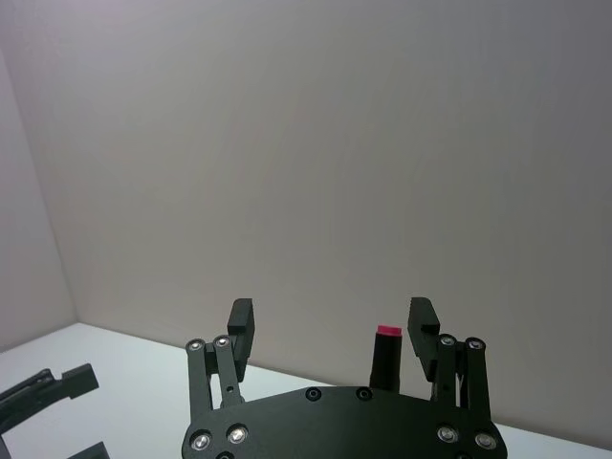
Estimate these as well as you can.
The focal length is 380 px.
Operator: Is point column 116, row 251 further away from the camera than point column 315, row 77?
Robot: Yes.
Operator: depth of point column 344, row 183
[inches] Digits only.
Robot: 14.6
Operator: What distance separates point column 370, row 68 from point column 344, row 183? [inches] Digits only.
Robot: 4.2
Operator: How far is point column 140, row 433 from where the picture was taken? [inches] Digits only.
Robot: 16.0
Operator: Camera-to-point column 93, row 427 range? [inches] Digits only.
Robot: 17.0
